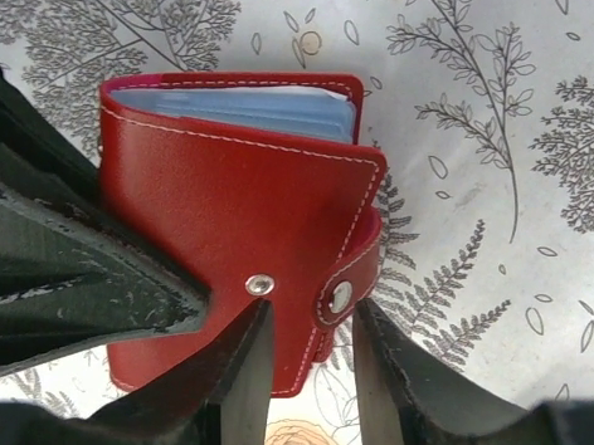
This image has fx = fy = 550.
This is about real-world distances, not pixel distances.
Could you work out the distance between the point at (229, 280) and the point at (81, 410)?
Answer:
Approx. 0.132 metres
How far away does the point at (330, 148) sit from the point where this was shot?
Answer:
Approx. 0.147 metres
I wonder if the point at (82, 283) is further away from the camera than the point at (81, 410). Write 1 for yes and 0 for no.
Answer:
0
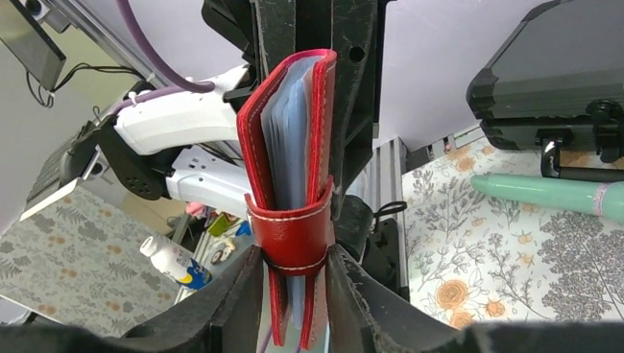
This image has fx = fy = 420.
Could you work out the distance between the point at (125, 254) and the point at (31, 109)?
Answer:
Approx. 0.878 metres
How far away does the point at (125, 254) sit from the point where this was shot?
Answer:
Approx. 2.167 metres
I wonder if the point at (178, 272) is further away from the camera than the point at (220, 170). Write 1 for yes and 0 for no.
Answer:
1
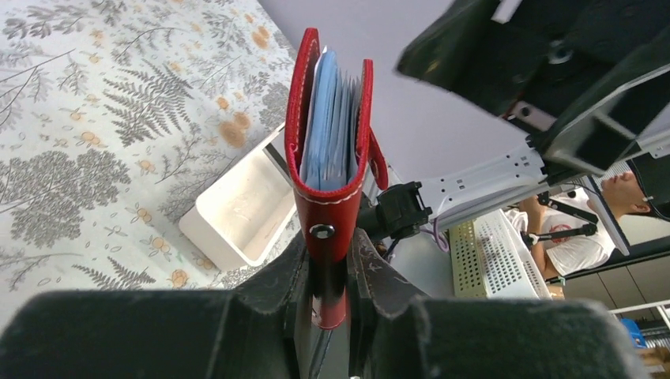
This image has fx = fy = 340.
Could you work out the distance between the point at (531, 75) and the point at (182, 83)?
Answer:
Approx. 0.447 metres
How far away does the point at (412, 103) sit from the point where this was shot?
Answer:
Approx. 0.822 metres
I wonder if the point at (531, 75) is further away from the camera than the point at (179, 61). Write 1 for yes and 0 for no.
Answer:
0
